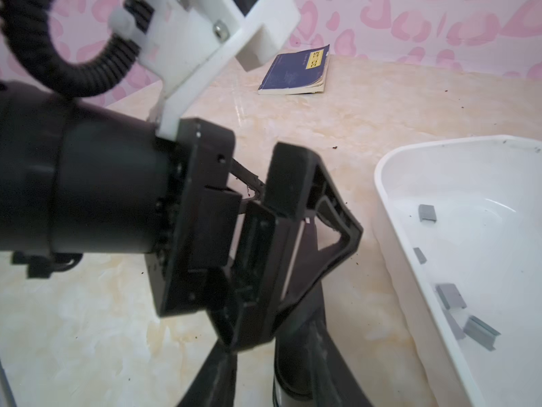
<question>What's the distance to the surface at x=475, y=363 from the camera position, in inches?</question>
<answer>Around 6.1 inches</answer>
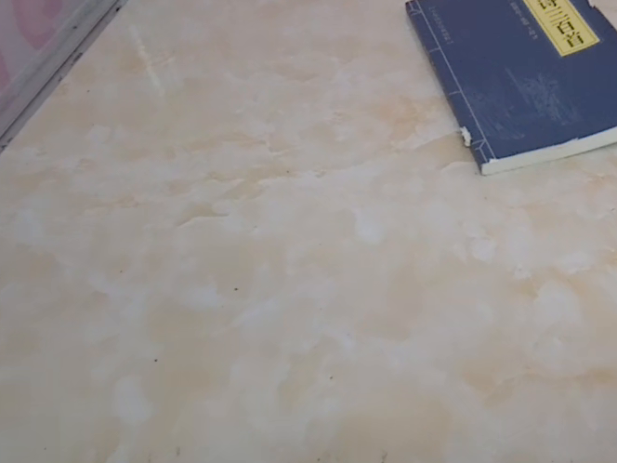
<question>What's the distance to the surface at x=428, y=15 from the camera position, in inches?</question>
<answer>Around 18.6 inches</answer>
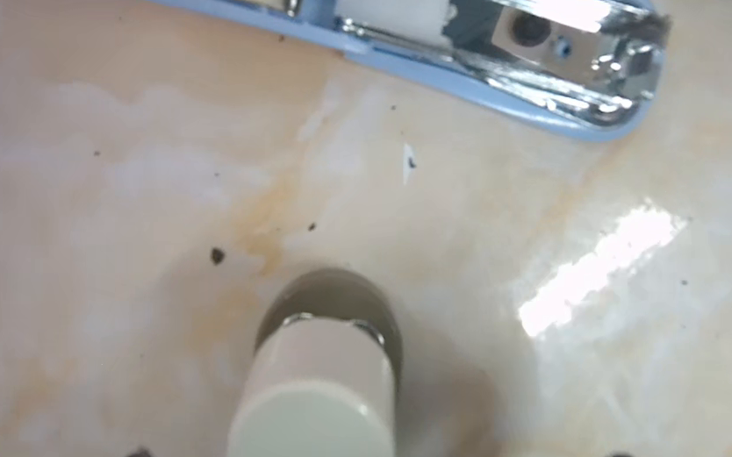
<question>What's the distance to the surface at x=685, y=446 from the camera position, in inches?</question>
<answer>Around 4.9 inches</answer>
